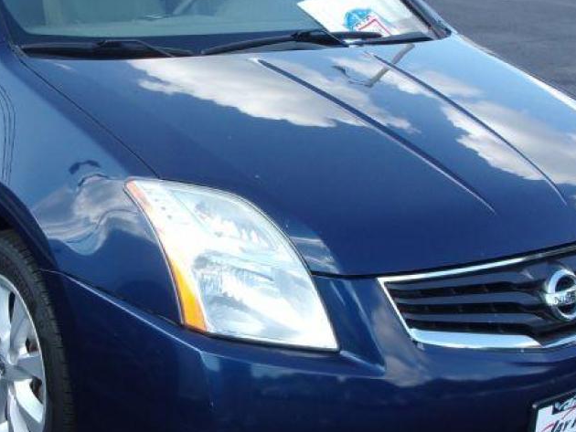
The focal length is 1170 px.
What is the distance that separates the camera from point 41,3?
3526 millimetres

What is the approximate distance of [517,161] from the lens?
314cm

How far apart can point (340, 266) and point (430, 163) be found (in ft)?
1.71

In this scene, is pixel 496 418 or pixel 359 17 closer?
pixel 496 418

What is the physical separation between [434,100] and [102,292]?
1.23 m

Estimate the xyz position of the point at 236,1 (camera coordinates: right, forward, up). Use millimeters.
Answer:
(-173, 3936, 718)

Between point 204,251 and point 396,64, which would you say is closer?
point 204,251

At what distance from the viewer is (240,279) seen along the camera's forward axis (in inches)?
103

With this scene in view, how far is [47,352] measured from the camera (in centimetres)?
286

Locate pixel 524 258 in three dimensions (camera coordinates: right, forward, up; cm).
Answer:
(55, 280, -10)

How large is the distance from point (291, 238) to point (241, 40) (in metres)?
1.19

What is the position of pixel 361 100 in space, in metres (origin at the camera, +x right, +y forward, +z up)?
(0.20, 3.33, 0.32)

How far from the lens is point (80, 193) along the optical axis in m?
2.81

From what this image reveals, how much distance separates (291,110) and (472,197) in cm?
57

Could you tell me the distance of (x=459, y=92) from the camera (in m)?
3.57

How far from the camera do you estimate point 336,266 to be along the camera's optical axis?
8.62 feet

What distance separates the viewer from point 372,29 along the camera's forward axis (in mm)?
4032

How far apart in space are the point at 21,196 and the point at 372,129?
3.08 feet

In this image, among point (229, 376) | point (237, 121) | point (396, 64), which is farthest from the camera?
point (396, 64)

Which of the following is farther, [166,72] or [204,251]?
[166,72]

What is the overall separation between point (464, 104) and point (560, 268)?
2.56 ft

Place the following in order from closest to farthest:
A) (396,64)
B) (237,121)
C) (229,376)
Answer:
(229,376) < (237,121) < (396,64)

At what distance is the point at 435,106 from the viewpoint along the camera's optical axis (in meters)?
3.39
